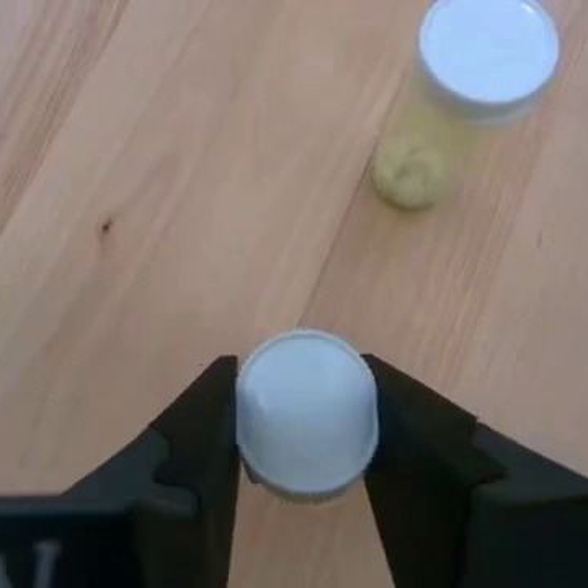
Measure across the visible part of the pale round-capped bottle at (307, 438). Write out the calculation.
Physical size: about 2.7 cm
Edge pixels: (307, 330), (307, 498)
Size in the image = 498 - 330 = 168 px
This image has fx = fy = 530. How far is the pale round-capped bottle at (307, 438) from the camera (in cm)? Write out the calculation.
Distance from the camera = focal length * physical size / size in the image = 530 * 2.7 / 168 = 8.5 cm
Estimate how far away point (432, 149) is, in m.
0.124
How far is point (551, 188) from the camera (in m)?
0.149
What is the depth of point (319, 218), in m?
0.150
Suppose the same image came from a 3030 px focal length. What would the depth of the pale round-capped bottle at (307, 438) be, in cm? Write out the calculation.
Distance from the camera = focal length * physical size / size in the image = 3030 * 2.7 / 168 = 48.7 cm
